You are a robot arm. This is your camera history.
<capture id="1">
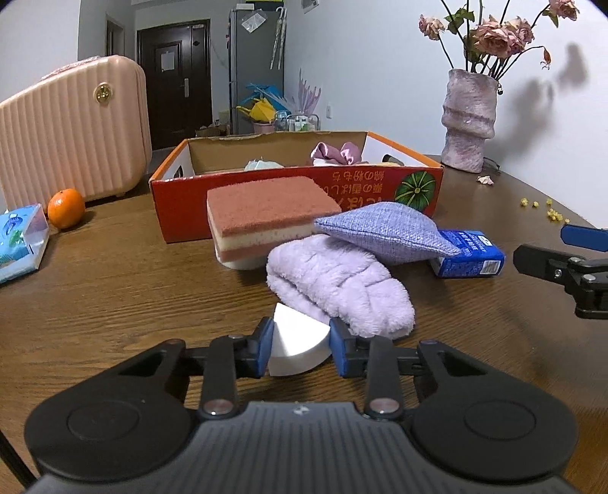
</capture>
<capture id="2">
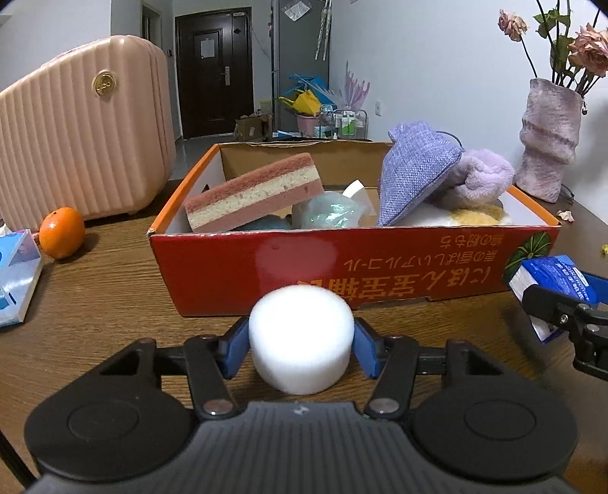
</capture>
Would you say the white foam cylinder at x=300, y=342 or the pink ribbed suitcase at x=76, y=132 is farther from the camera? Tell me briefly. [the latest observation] The pink ribbed suitcase is farther.
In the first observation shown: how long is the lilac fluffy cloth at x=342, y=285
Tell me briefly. Somewhere around 10cm.
